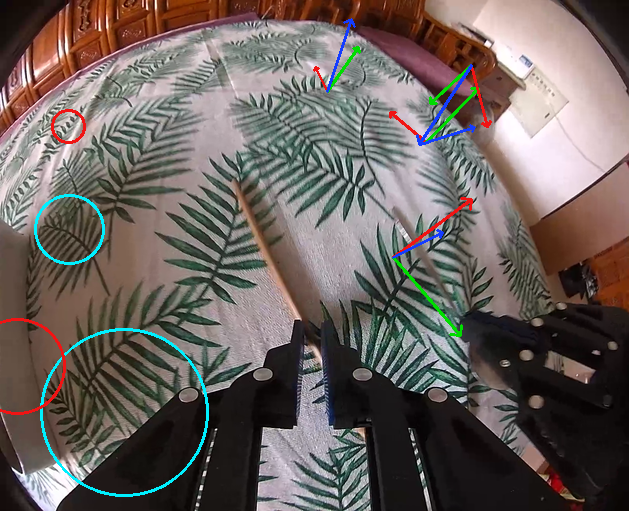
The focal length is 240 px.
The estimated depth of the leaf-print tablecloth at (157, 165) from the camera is 0.146 metres.
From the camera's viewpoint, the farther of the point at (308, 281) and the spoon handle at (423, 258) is the spoon handle at (423, 258).
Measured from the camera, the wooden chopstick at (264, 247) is 0.143 metres away.
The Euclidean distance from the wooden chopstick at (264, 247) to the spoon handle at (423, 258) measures 0.112 metres.
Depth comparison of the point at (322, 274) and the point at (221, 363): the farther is the point at (322, 274).
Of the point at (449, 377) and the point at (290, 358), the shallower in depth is the point at (290, 358).
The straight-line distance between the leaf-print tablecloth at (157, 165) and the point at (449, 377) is 0.267 metres.
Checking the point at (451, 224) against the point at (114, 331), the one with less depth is the point at (114, 331).
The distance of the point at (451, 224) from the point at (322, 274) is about 0.126 metres.
